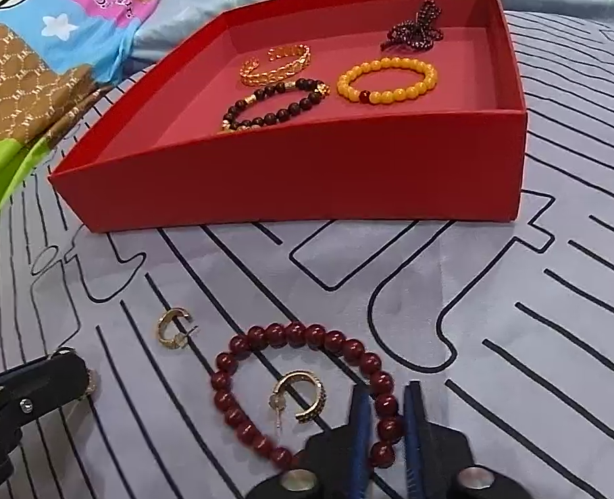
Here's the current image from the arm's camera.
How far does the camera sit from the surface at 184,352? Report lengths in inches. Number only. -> 6.4
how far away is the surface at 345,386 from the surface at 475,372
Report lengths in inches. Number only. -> 1.7
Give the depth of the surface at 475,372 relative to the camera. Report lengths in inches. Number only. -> 4.7
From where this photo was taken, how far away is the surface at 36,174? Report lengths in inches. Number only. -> 14.6
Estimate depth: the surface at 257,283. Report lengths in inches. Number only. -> 6.7
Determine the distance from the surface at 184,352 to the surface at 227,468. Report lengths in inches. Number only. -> 2.1
